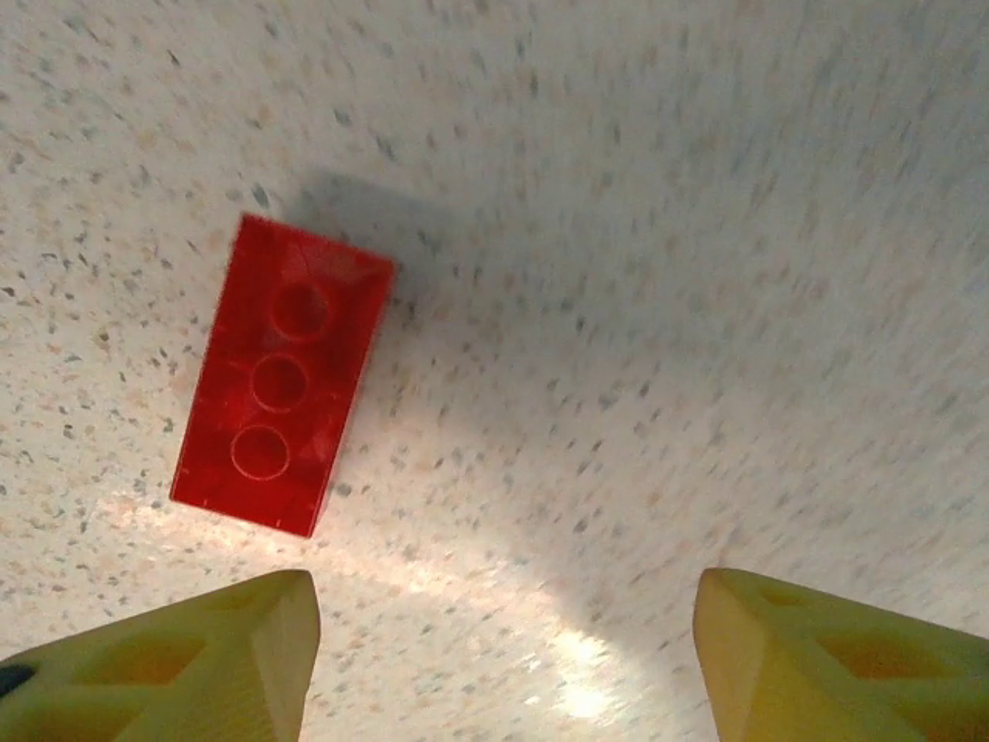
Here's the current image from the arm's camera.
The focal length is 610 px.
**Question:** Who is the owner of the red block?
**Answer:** The photo does not show who owns the red block.

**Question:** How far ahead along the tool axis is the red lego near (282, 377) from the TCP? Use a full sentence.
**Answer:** The gripper's remaining advance to be level with the red lego near (282, 377) is 4.6 centimeters.

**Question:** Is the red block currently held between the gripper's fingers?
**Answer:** No, the red block is not held between the gripper's fingers.

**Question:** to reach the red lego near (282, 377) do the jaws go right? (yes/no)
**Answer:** no

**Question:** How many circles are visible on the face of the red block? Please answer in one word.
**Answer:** Three

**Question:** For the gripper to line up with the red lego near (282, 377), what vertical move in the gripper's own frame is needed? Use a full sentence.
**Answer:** The gripper's vertical error to the red lego near (282, 377), expressed in its own frame, is 1.6 centimeters up.

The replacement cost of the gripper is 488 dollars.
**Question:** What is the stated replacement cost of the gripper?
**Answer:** 488 dollars

